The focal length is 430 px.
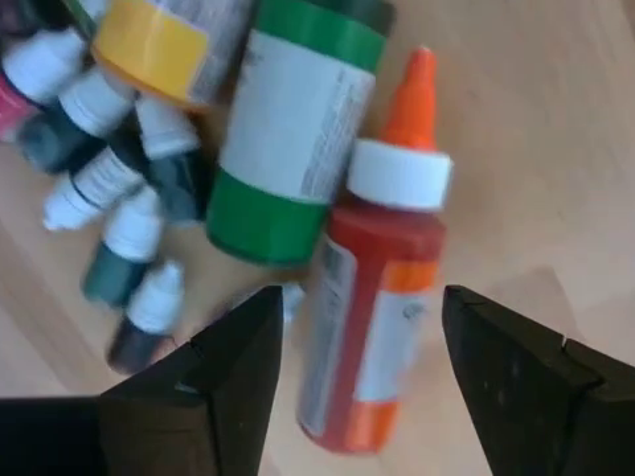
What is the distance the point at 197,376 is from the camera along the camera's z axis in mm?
63

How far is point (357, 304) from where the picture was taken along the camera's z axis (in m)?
0.119

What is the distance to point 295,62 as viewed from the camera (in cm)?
10.3

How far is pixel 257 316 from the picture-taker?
0.087m

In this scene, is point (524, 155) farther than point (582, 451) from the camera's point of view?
Yes

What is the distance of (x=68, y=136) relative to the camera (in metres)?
0.140

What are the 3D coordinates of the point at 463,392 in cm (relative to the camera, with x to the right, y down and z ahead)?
(3.6, 3.7, 10.3)

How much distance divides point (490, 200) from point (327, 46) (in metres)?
0.071

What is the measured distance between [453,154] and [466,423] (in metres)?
0.102

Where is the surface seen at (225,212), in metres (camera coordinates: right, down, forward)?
(-0.025, -0.007, 0.119)

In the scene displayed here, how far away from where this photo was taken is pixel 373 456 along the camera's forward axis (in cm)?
17.4

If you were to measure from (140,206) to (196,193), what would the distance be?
0.88 inches

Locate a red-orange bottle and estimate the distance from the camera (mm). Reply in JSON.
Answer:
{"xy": [372, 291], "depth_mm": 117}

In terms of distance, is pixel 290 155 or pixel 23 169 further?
pixel 23 169

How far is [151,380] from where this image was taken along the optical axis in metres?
0.062

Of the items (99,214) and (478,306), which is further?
(99,214)

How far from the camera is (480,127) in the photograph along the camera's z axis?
12.9cm

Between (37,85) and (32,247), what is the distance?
2.74 inches
